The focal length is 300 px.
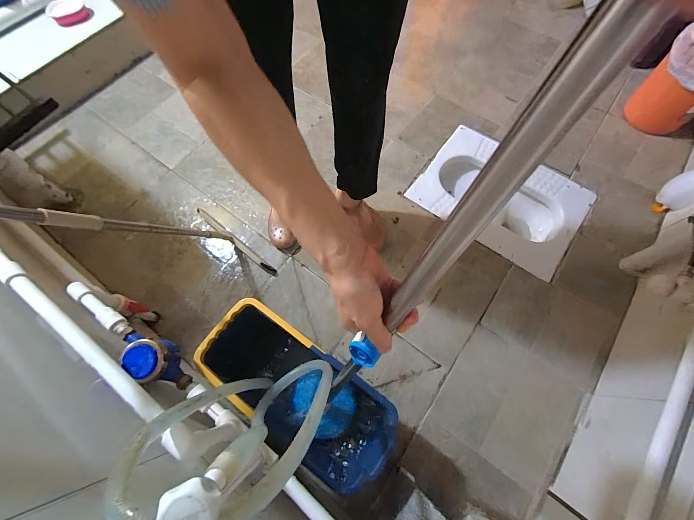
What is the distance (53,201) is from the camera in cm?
105.0

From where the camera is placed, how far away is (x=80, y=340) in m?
0.460

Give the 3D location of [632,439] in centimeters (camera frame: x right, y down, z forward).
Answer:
(55.8, 35.1, 57.8)

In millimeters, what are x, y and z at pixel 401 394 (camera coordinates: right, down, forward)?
(150, 373, 816)

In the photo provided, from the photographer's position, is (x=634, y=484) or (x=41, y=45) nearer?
(x=634, y=484)

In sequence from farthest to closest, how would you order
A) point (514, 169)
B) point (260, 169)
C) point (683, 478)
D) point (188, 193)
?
point (188, 193) > point (683, 478) > point (260, 169) > point (514, 169)

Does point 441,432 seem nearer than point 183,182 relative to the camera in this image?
Yes

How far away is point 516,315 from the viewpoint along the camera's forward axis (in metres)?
0.869

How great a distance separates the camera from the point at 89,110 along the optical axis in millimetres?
1205

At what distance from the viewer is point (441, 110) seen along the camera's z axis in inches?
44.60

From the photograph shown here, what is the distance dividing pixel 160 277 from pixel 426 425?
2.967 ft

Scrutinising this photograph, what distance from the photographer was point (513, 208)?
3.579ft

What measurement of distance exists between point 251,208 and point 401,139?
1.976ft

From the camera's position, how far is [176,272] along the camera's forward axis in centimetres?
94.4

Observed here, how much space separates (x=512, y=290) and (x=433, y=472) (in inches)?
21.72

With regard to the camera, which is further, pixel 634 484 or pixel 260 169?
pixel 634 484

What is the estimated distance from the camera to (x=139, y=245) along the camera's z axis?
989 millimetres

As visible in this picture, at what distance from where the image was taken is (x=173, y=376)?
61.5 cm

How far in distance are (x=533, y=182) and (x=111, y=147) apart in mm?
1552

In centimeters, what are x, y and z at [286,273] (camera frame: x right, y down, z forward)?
(-19.2, 4.2, 93.6)

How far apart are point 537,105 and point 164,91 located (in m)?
1.641

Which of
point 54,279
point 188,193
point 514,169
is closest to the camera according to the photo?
point 514,169

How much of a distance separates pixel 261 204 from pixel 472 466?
97.9 centimetres
